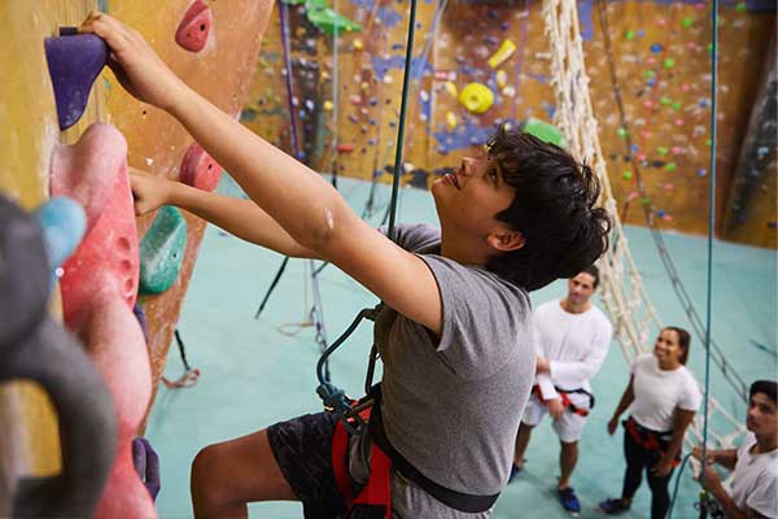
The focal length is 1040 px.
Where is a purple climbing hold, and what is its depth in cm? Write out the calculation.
Pixel: (74, 72)
Endpoints: (66, 129), (78, 34)
Size in pixels = √((78 − 66)² + (129 − 34)²) = 96 px
True size ≈ 18.1 cm
Depth = focal length × true size / size in pixels = 1040 × 18.1 / 96 = 196.1 cm
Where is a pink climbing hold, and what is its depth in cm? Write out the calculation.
Pixel: (105, 218)
Endpoints: (77, 327), (95, 125)
Size in pixels = √((95 − 77)² + (327 − 125)²) = 203 px
True size ≈ 37.6 cm
Depth = focal length × true size / size in pixels = 1040 × 37.6 / 203 = 192.6 cm
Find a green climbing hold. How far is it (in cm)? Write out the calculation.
Pixel: (162, 251)
Endpoints: (152, 292), (174, 208)
Size in pixels = √((174 − 152)² + (292 − 208)²) = 87 px
True size ≈ 22.7 cm
Depth = focal length × true size / size in pixels = 1040 × 22.7 / 87 = 271.4 cm
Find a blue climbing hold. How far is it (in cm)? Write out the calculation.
Pixel: (61, 229)
Endpoints: (52, 284), (64, 196)
Size in pixels = √((64 − 52)² + (284 − 196)²) = 89 px
True size ≈ 13.2 cm
Depth = focal length × true size / size in pixels = 1040 × 13.2 / 89 = 154.2 cm
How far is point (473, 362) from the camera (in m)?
2.545
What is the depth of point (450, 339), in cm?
246.4
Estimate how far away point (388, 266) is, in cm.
230.7
